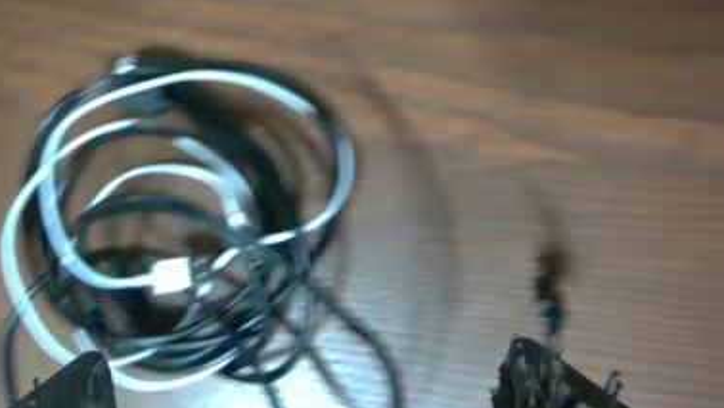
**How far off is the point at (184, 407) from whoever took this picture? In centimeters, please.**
About 29.1 centimeters from the camera.

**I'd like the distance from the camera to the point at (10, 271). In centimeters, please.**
That's 30.2 centimeters.

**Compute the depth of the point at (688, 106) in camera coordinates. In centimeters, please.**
Depth: 25.9 centimeters.

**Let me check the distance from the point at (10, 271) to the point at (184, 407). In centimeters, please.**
The distance is about 11.5 centimeters.

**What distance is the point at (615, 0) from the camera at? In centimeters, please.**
The camera is 26.1 centimeters from the point at (615, 0).

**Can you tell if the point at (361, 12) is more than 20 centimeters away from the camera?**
Yes

